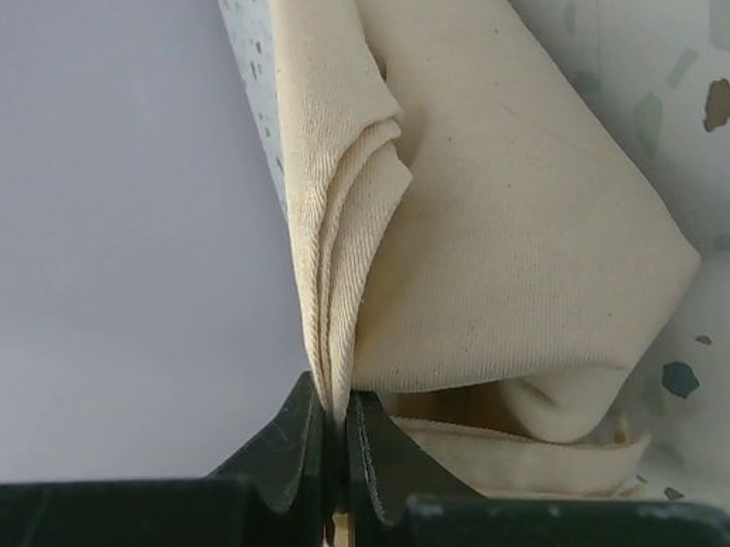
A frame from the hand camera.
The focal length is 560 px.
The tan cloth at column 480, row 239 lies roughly 5.3 cm from the fingertips.
